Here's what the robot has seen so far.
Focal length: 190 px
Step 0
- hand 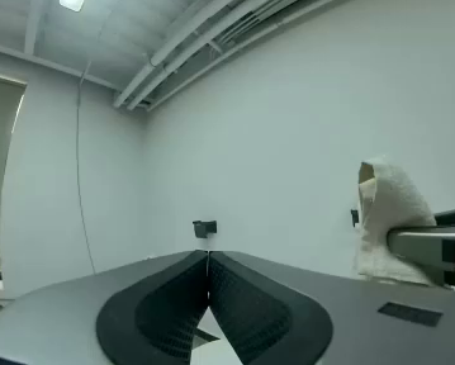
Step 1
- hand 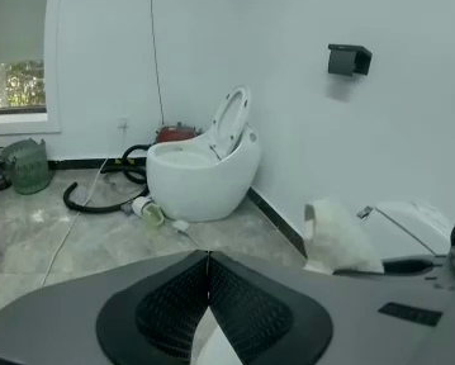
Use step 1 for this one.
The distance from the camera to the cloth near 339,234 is 0.17 m.
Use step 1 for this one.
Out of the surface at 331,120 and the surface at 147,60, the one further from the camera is the surface at 147,60.
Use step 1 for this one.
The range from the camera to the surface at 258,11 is 1.16 m.
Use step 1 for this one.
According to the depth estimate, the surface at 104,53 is 1.07 m from the camera.
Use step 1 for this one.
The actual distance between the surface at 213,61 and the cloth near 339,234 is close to 1.70 m.
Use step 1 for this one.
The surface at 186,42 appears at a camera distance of 1.29 m.
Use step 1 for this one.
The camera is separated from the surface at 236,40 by 1.43 m.
